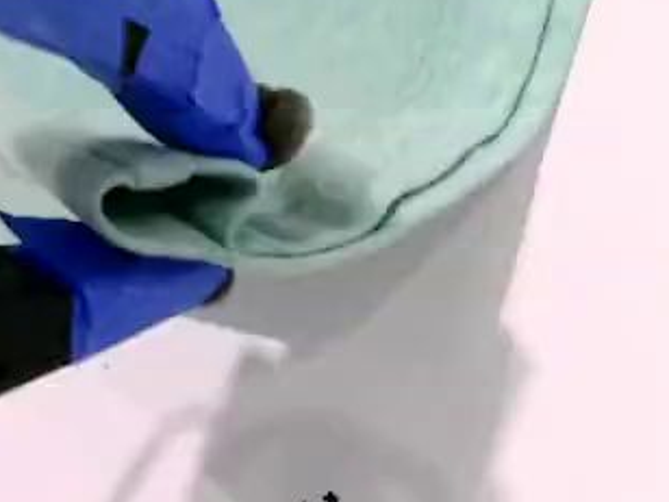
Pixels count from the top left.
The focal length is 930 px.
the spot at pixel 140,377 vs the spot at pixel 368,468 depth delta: 0.028 m
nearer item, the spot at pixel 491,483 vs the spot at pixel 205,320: the spot at pixel 491,483
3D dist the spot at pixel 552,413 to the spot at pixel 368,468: 0.033 m
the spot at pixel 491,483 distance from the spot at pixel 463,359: 0.020 m
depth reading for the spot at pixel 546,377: 0.128 m
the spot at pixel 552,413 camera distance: 0.128 m
